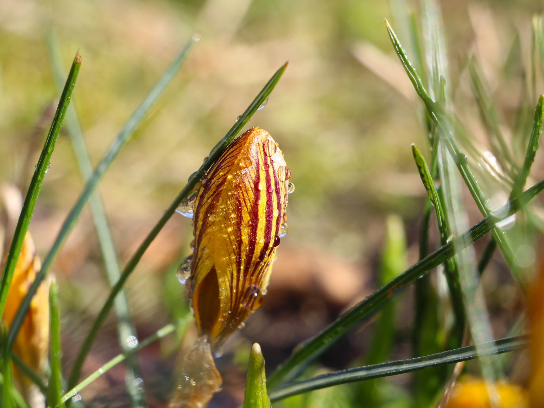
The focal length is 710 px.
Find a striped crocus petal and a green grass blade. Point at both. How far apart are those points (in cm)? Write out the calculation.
Striped crocus petal: at (237, 232), depth ≈ 8.3 cm
Green grass blade: at (166, 218), depth ≈ 8.8 cm
Gap across the image ≈ 0.9 cm
Depth gap = 8.8 - 8.3 = 0.5 cm
Total distance = sqrt(gap across the image^2 + depth gap^2) = sqrt(0.9^2 + 0.5^2) = 1.0 cm
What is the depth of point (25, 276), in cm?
10.1
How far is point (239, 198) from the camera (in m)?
0.082
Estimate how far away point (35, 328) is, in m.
0.103
